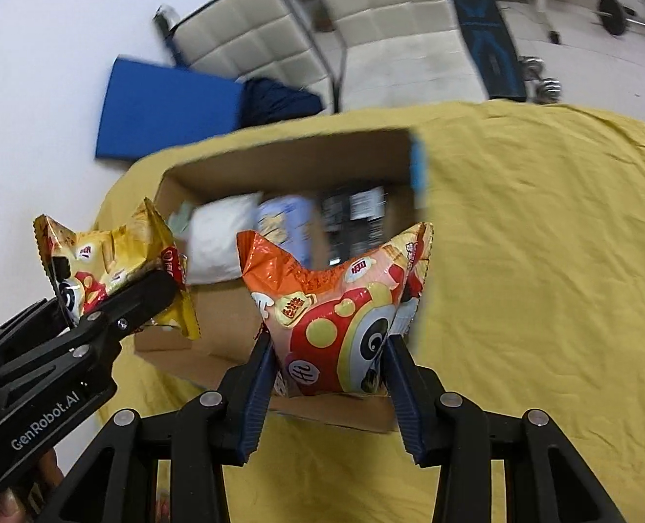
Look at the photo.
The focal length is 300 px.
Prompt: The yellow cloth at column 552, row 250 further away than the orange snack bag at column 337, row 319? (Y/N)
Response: Y

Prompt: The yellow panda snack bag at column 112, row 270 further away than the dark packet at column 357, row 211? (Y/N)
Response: N

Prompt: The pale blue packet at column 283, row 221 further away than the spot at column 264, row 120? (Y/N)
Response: N

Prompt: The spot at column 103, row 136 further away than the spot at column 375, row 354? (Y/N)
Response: Y

